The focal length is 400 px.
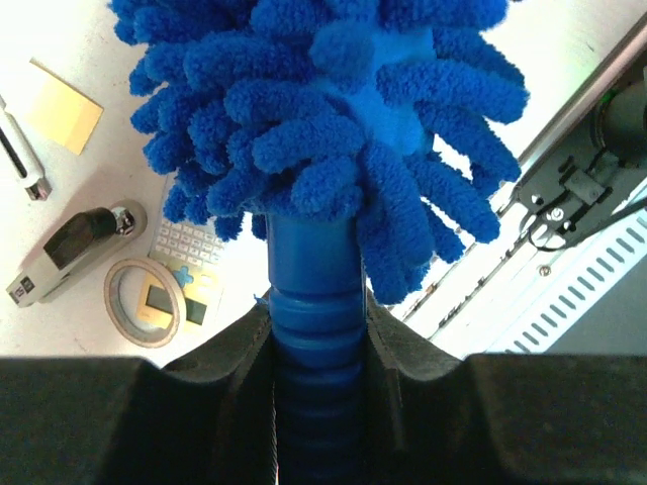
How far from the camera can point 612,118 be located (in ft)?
0.964

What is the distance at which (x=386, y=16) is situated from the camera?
7.9 centimetres

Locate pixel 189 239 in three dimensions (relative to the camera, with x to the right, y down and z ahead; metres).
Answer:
(-0.123, -0.002, 0.363)

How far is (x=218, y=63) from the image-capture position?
0.079 m

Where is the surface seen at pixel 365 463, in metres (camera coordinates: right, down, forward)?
(0.011, 0.058, 0.104)

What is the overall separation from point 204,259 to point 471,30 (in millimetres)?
320

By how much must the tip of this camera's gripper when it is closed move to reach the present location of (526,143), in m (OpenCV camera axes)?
(0.170, -0.099, 0.178)

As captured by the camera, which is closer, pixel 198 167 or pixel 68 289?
pixel 198 167

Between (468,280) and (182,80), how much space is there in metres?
0.319

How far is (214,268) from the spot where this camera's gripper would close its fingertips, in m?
0.238

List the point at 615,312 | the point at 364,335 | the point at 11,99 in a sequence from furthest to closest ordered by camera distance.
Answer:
1. the point at 11,99
2. the point at 615,312
3. the point at 364,335

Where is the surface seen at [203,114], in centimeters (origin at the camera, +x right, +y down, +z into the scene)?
(-2.6, -2.8, 8.6)

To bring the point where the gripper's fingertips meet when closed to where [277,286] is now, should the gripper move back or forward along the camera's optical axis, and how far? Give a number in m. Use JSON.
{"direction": "back", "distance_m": 0.047}

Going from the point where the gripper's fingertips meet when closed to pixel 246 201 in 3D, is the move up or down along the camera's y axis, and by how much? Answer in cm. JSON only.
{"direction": "up", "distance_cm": 2.7}

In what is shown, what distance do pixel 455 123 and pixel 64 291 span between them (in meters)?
0.441

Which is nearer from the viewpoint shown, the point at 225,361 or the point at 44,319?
the point at 225,361

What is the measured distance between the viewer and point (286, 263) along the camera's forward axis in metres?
0.099

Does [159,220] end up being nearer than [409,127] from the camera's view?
No

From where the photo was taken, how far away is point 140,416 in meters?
0.038

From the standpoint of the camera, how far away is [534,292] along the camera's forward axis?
0.347 m

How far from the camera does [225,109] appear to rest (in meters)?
0.085

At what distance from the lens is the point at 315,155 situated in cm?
8.3

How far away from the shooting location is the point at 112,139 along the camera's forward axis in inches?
14.64

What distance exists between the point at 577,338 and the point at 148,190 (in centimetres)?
41.7

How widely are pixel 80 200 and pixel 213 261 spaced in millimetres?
152

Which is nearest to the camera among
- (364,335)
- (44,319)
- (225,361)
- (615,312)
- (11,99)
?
(225,361)

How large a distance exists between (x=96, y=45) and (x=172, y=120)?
35.5 centimetres
